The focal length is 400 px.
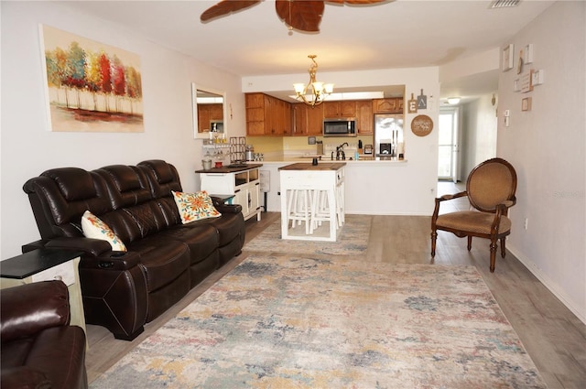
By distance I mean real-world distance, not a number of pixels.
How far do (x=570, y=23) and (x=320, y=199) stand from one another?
12.4ft

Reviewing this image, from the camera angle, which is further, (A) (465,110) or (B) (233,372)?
(A) (465,110)

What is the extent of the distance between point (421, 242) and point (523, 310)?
2024 mm

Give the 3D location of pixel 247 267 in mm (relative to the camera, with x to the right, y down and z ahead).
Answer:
(-453, 732, 4000)

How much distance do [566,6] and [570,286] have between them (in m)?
2.19

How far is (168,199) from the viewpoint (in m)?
4.07

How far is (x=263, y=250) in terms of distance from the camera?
4.66 m

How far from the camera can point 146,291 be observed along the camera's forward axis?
269cm

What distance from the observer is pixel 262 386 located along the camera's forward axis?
2074 mm

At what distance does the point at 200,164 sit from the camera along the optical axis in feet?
18.6

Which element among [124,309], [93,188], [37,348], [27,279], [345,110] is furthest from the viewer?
[345,110]

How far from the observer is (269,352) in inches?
94.7

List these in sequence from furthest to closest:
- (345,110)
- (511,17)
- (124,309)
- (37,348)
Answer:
(345,110)
(511,17)
(124,309)
(37,348)

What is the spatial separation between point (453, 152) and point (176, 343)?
35.0ft

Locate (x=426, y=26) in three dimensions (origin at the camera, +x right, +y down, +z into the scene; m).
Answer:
(1.35, -1.71, 4.05)

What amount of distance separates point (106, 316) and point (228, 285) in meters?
1.11

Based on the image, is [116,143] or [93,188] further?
[116,143]

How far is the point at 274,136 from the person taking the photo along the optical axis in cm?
872

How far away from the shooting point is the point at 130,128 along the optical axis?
13.3 ft

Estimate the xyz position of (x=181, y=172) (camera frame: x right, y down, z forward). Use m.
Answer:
(-1.44, -0.29, 5.19)

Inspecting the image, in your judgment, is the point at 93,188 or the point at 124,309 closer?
the point at 124,309

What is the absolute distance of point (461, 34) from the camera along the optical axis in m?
4.42

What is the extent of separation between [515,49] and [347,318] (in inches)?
145
